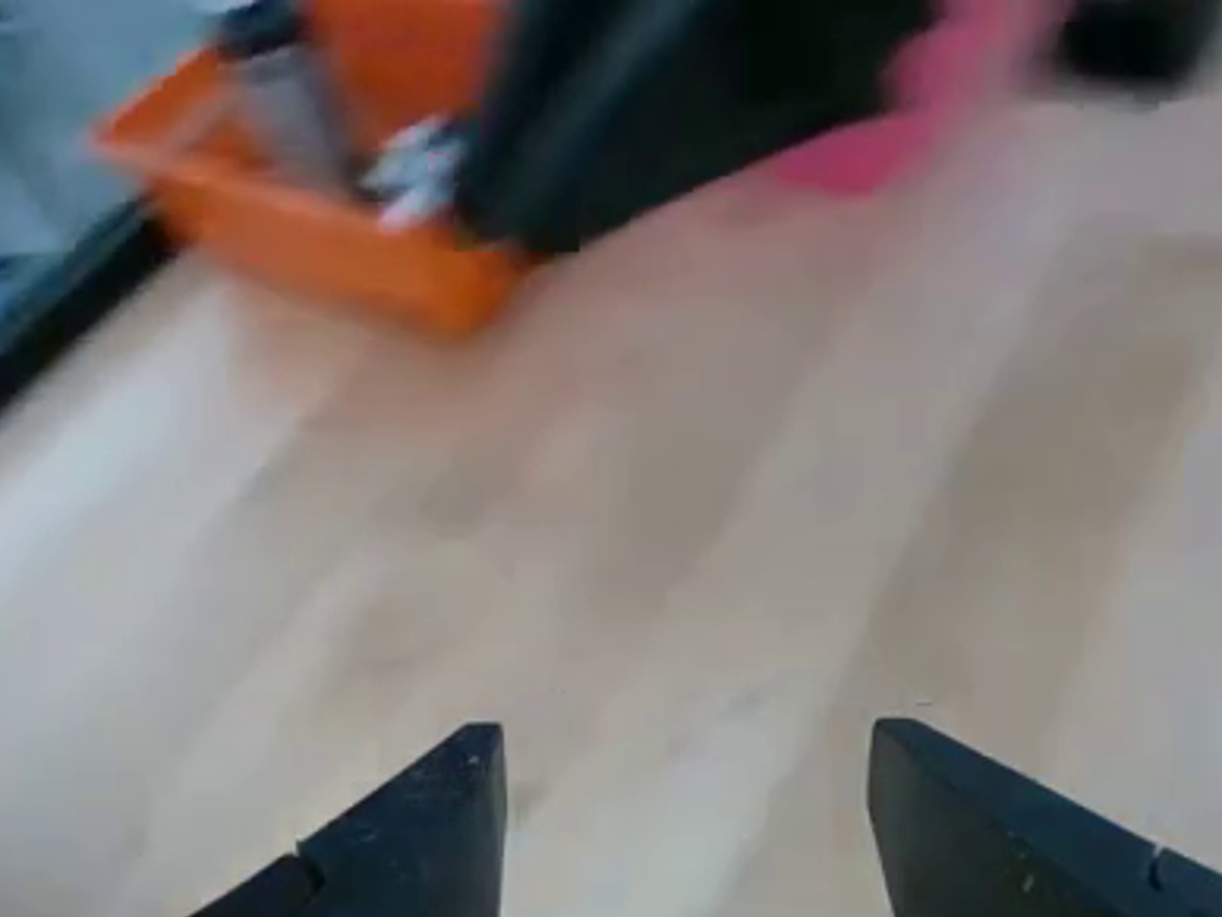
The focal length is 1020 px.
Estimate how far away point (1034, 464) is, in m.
0.267
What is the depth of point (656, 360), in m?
0.315
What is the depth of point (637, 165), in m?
0.184
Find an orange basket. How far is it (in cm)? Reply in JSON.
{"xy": [303, 237], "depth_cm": 31.8}
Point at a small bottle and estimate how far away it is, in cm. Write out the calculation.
Location: (303, 152)
Edge pixels: (244, 116), (329, 82)
Span in the image = √((329 - 244)² + (116 - 82)²) = 92 px
Physical span ≈ 3.0 cm
Distance = focal length × physical span / span in the image = 1020 × 3.0 / 92 = 33.3 cm
